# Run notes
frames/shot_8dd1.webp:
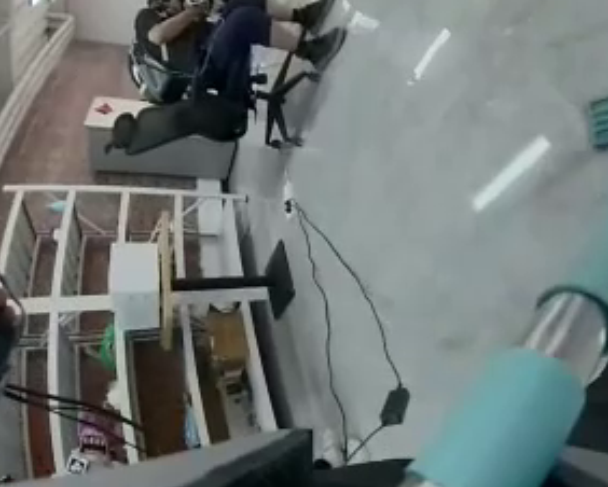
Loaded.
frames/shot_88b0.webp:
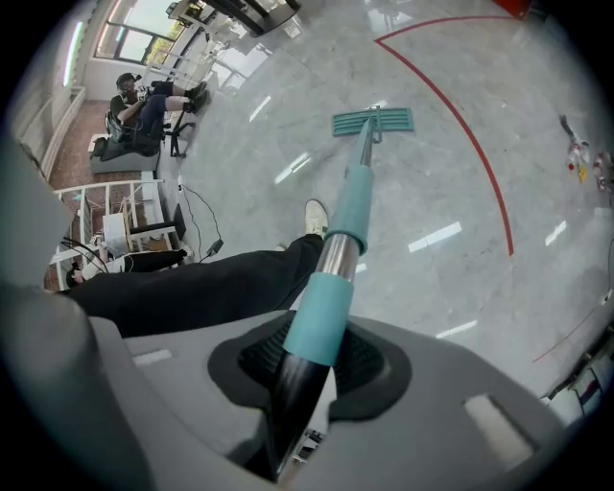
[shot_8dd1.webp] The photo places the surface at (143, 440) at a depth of 6.3 ft.
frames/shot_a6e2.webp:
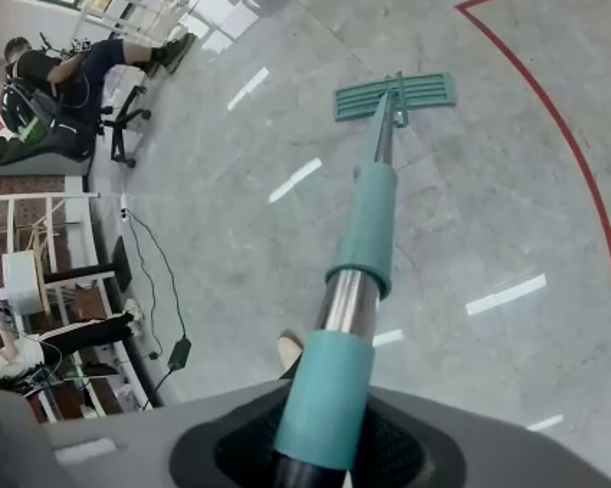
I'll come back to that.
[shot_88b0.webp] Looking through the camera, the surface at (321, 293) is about 0.3 ft away.
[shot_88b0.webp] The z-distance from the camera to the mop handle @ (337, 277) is 0.3 ft.
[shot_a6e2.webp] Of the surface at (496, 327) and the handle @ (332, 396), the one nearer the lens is the handle @ (332, 396).
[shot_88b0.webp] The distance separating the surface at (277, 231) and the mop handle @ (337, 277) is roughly 2.3 ft.
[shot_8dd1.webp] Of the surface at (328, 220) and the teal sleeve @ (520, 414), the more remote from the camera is the surface at (328, 220).
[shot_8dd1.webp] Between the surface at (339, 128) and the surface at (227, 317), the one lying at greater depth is the surface at (227, 317).
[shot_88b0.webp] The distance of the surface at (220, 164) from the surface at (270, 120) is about 1.7 ft.
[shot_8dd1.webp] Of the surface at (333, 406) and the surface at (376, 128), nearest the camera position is the surface at (376, 128).
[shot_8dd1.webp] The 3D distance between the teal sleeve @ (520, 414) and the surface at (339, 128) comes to 4.7 ft.
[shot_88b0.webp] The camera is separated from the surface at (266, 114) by 2.0 ft.
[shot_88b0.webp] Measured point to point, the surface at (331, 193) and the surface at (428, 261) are 1.6 ft apart.
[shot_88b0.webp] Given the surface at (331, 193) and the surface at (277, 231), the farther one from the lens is the surface at (277, 231).
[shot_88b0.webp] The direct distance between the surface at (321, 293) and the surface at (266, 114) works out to 3.2 ft.
